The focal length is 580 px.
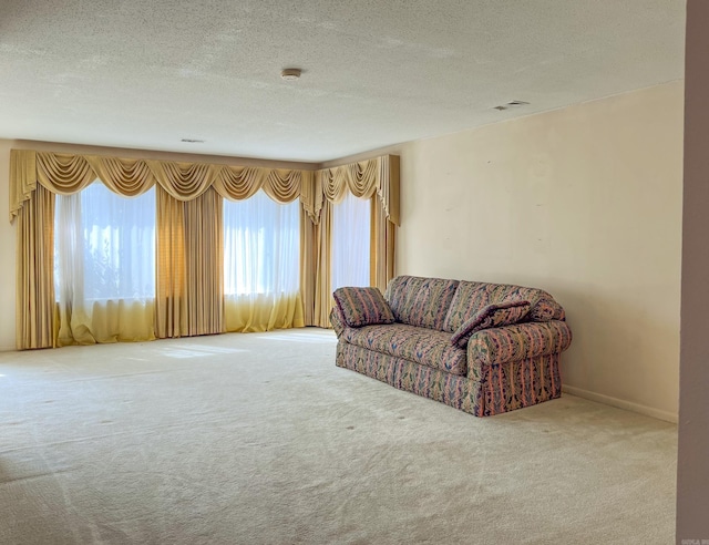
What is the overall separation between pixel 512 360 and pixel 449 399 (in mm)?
557

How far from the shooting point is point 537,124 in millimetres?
4895

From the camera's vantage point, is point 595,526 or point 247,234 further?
point 247,234

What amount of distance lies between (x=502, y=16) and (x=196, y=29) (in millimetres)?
1504

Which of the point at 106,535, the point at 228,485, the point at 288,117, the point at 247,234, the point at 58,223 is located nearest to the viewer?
the point at 106,535

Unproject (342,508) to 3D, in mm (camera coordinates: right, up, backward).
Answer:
(-53, -1083, -2670)

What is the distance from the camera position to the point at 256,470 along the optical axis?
311cm

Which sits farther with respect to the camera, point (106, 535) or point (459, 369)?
point (459, 369)

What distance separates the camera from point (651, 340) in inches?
162

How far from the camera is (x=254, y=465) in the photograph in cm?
317

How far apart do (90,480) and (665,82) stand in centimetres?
426

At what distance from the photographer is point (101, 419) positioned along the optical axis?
396 cm

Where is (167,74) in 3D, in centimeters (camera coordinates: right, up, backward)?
(-120, 127, -374)

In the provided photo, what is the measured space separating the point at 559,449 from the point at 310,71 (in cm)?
275

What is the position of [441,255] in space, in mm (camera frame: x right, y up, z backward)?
(901, 178, -6043)

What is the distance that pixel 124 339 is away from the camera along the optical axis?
22.9 ft

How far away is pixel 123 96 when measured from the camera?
4.36 m

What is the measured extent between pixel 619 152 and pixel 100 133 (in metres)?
4.83

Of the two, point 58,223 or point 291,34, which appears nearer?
point 291,34

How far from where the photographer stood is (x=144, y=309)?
7113mm

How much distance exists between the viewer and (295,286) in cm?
817

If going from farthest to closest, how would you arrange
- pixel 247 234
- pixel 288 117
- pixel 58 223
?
1. pixel 247 234
2. pixel 58 223
3. pixel 288 117

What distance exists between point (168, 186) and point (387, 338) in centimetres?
368
